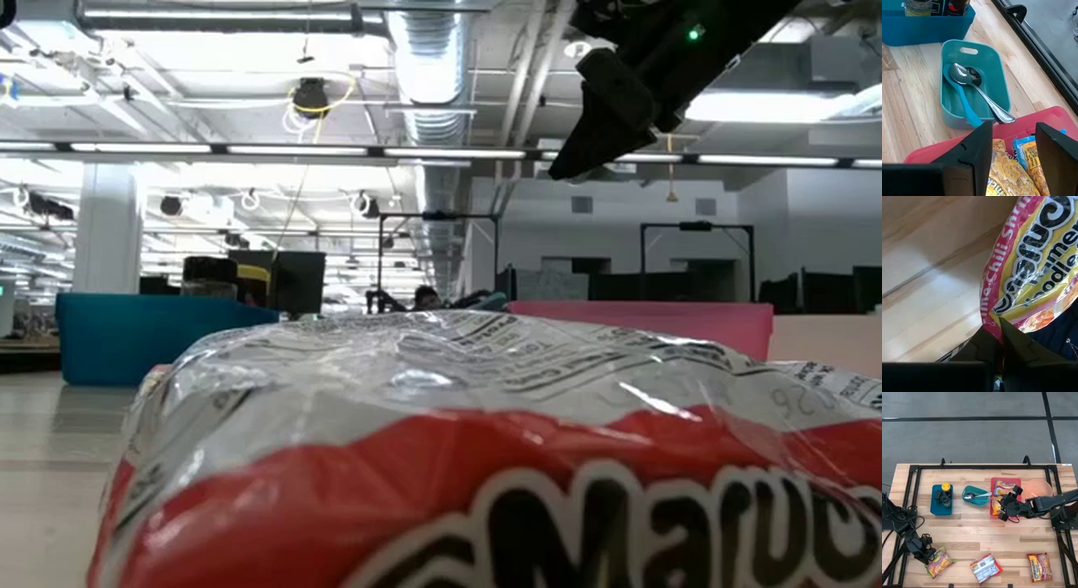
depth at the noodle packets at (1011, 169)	23 cm.
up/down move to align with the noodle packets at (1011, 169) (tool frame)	11 cm down.
